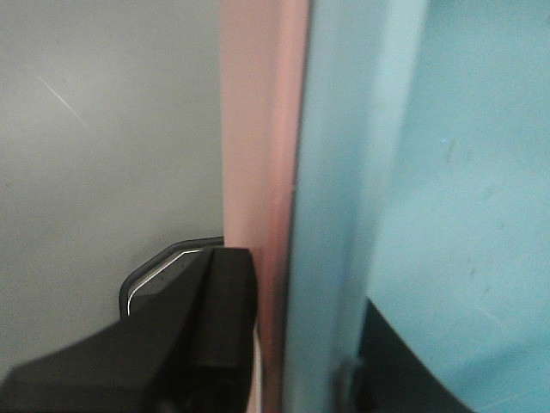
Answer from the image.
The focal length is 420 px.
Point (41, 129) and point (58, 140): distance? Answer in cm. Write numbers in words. four centimetres
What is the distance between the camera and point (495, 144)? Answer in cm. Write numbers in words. sixteen centimetres
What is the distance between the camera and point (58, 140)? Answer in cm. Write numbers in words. ninety-one centimetres
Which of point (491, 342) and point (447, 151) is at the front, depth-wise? point (447, 151)
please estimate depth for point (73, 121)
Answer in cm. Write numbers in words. ninety-two centimetres
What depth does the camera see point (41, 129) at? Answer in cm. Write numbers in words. ninety centimetres
